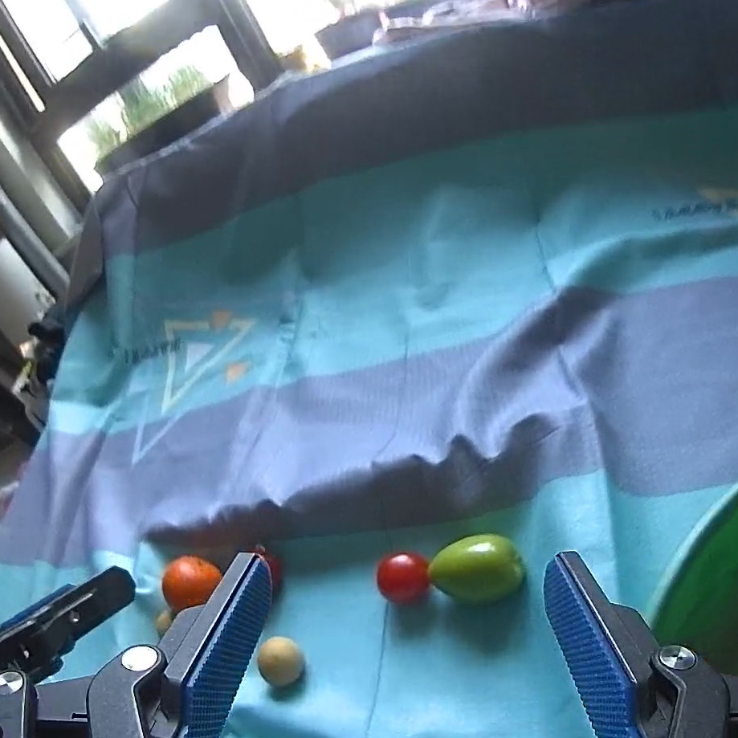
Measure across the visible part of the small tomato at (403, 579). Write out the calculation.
True size: about 2.6 cm
Edge pixels: (403, 552), (403, 604)
Size in pixels = 604 - 552 = 52 px
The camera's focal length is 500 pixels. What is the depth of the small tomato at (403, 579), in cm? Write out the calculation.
Distance from the camera = focal length * true size / size in pixels = 500 * 2.6 / 52 = 25.0 cm
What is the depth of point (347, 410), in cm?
35.5
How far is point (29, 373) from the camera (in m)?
0.701
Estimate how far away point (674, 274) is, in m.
0.316
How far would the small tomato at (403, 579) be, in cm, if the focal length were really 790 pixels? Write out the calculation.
Distance from the camera = focal length * true size / size in pixels = 790 * 2.6 / 52 = 39.5 cm
